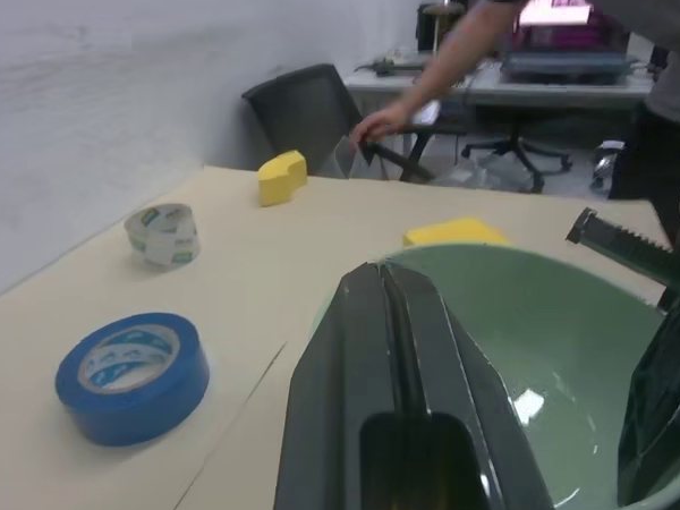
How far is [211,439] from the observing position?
0.373 m

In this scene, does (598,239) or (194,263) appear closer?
(598,239)

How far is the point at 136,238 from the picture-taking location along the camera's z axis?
1.937 ft

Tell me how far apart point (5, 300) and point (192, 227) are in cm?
25.6

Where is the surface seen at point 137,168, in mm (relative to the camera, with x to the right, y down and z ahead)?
(-355, -153, 786)

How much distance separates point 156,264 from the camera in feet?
1.974

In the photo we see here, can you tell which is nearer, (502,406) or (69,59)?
(502,406)

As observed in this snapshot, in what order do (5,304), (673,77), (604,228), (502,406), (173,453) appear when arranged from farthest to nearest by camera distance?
(673,77), (5,304), (173,453), (604,228), (502,406)

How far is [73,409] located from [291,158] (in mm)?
533

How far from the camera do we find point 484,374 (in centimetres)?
6.5

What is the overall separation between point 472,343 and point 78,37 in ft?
2.623

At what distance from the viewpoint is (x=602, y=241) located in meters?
0.167

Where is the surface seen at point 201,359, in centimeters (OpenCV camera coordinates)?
(-12.8, 9.7, 41.6)

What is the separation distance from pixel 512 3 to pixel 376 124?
12.87 inches

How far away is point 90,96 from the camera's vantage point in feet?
2.269

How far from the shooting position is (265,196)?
29.35 inches

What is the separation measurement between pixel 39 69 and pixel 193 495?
0.607 metres

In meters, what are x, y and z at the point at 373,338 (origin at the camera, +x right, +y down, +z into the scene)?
(0.005, 0.012, 0.067)

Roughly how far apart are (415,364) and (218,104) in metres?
0.992

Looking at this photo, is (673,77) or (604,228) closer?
(604,228)

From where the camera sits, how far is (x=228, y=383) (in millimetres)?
425

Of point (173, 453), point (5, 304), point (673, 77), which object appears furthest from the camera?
point (673, 77)

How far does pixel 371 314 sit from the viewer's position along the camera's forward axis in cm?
7.2
